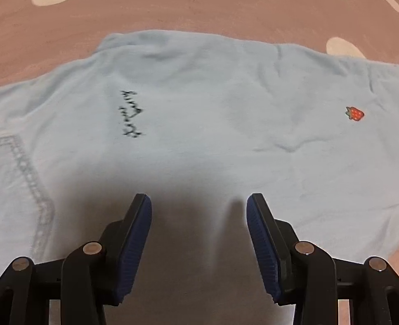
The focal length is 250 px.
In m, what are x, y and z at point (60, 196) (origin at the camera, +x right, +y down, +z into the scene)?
(-0.074, 0.020, 0.122)

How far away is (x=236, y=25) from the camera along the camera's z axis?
21.0cm

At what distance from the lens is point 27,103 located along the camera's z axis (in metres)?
0.13

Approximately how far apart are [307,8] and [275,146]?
0.685ft

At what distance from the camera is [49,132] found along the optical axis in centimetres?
13.0

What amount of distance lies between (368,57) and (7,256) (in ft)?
1.24

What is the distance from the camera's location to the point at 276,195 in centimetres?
15.0

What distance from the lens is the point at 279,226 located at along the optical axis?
0.09 m

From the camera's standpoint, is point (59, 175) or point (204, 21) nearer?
point (59, 175)

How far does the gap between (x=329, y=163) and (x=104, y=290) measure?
0.16 m

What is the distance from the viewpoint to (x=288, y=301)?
0.228 ft

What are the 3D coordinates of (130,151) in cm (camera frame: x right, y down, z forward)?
(-3.9, -0.5, 14.1)

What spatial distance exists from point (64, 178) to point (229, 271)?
0.337ft

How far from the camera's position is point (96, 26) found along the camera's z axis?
183 mm

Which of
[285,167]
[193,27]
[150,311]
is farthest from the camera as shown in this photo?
[193,27]

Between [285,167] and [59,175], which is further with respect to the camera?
[285,167]

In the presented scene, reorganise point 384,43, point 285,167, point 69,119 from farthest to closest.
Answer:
point 384,43
point 285,167
point 69,119

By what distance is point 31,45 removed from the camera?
0.17 meters

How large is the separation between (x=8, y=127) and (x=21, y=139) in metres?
0.01

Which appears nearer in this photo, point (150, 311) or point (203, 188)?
point (150, 311)

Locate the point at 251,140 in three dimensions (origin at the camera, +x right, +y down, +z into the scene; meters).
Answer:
(0.032, -0.014, 0.157)

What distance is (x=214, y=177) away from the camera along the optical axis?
0.480ft

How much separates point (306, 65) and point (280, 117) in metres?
0.06
